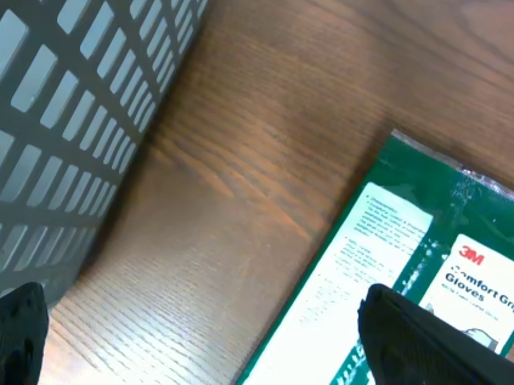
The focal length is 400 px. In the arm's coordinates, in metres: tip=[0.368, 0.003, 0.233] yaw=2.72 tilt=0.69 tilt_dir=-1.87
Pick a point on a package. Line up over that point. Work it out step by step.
Package: at (438, 235)
Where the gripper would land: (226, 273)
Offset right in the image ≈ 0.153 m
Offset up in the image ≈ 0.029 m
Image right, in the arm's axes = (cos(yaw), sin(yaw)) = (cos(2.72), sin(2.72)) = (-0.912, 0.409)
Image up, in the arm's axes = (-sin(yaw), cos(yaw)) = (-0.409, -0.912)
Move = offset right × image right + offset up × image up = 0.153 × (-0.912, 0.409) + 0.029 × (-0.409, -0.912) = (-0.151, 0.036) m
Goal = tip + move = (0.368, 0.003) + (-0.151, 0.036) = (0.217, 0.039) m
Length of the move = √((-0.151)² + 0.036²) = 0.155 m
Already lined up (within 0.02 m)? 0.155 ≥ 0.02, so no
